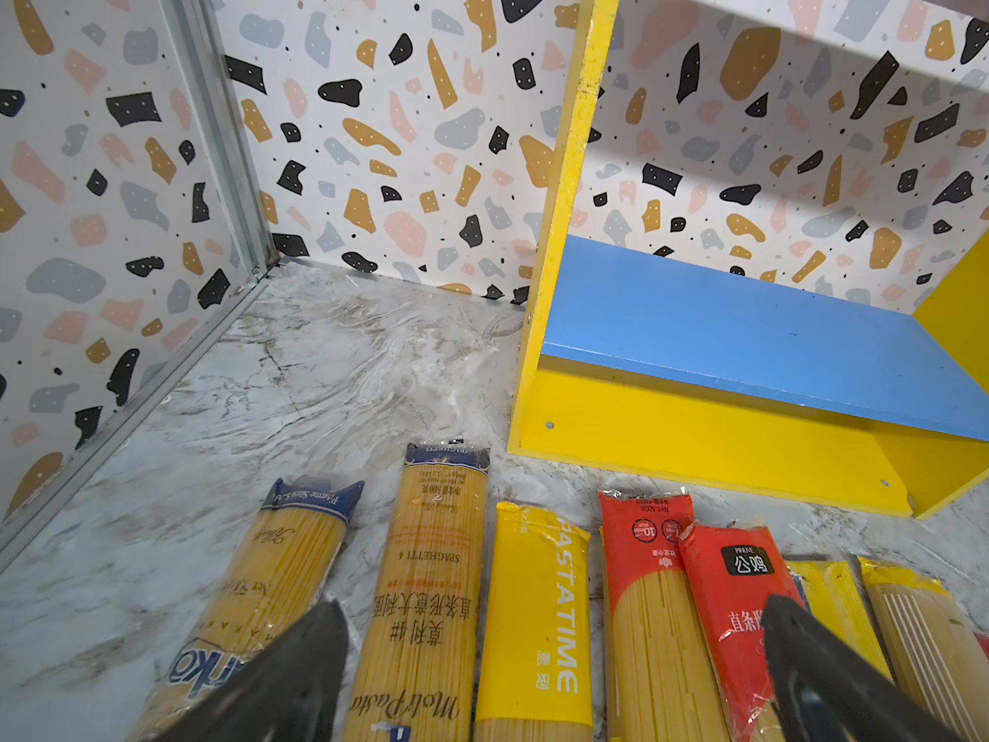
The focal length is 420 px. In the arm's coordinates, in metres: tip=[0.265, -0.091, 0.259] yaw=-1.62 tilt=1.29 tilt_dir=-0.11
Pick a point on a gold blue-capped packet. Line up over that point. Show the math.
Gold blue-capped packet: pixel (428, 579)
Spot straight below the gripper: below the image
Gap right in the image ≈ -0.044 m
Gap up in the image ≈ 0.103 m
Image right, in the arm's axes = (cos(yaw), sin(yaw)) = (cos(-1.62), sin(-1.62)) = (-0.049, -0.999)
Image up, in the arm's axes = (-sin(yaw), cos(yaw)) = (0.999, -0.049)
Move = gap right · image right + gap up · image up = -0.044 · (-0.049, -0.999) + 0.103 · (0.999, -0.049) = (0.105, 0.039) m
Target = tip + move = (0.265, -0.091) + (0.105, 0.039) = (0.370, -0.052) m
Distance to move = √(0.105² + 0.039²) = 0.112 m
Lined up already (within 0.02 m)? 0.112 ≥ 0.02, so no
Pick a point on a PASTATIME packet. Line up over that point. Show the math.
PASTATIME packet: pixel (536, 611)
Spot straight below the gripper: below the image
Gap right in the image ≈ 0.038 m
Gap up in the image ≈ 0.088 m
Image right, in the arm's axes = (cos(yaw), sin(yaw)) = (cos(-1.62), sin(-1.62)) = (-0.049, -0.999)
Image up, in the arm's axes = (-sin(yaw), cos(yaw)) = (0.999, -0.049)
Move = gap right · image right + gap up · image up = 0.038 · (-0.049, -0.999) + 0.088 · (0.999, -0.049) = (0.086, -0.042) m
Target = tip + move = (0.265, -0.091) + (0.086, -0.042) = (0.351, -0.133) m
Distance to move = √(0.086² + (-0.042)²) = 0.096 m
Lined up already (within 0.02 m)? 0.096 ≥ 0.02, so no
